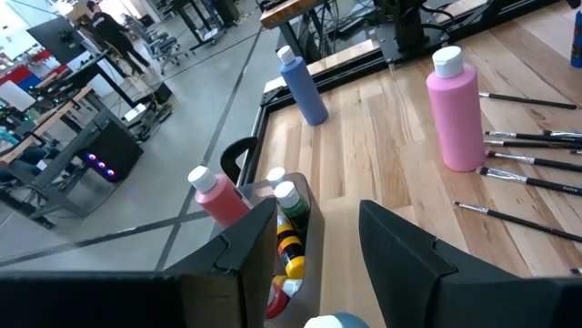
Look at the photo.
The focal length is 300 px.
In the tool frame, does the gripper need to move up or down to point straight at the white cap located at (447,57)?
Up

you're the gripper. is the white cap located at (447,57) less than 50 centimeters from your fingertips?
Yes

